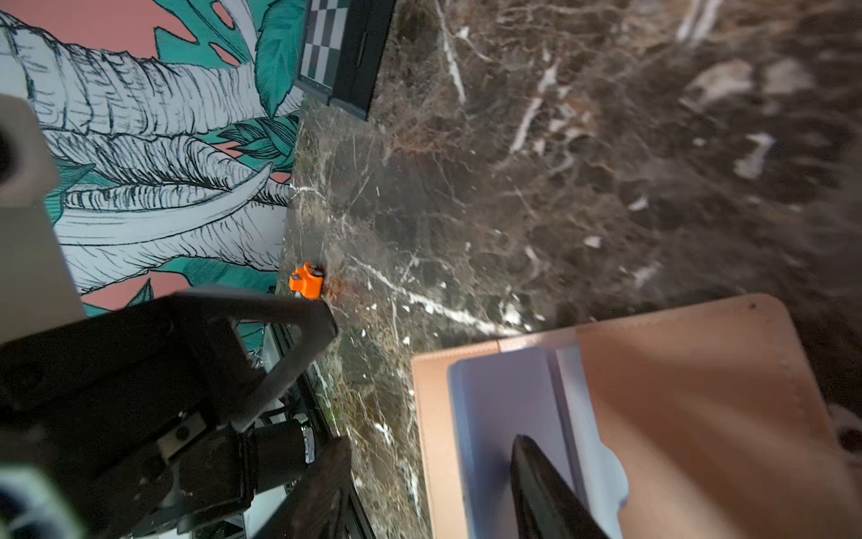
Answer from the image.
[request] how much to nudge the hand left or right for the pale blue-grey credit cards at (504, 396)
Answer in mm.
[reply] Just about 27 mm right.
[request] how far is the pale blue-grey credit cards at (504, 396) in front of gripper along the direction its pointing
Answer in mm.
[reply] 12 mm forward.
